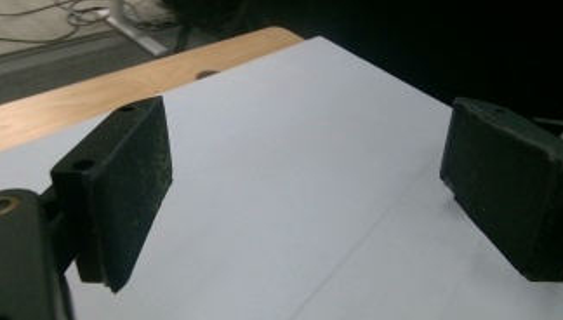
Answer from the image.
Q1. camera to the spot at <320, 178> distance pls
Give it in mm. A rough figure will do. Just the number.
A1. 420

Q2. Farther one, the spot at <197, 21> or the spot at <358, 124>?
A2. spot at <197, 21>

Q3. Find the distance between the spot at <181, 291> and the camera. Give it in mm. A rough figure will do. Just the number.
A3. 292

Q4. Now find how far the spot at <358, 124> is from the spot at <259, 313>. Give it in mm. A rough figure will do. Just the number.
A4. 305

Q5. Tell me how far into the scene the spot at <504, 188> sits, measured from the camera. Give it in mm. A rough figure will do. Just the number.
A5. 86

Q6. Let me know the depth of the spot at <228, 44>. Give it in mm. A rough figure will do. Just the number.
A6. 657

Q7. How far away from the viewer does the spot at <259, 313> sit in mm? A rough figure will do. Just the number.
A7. 292

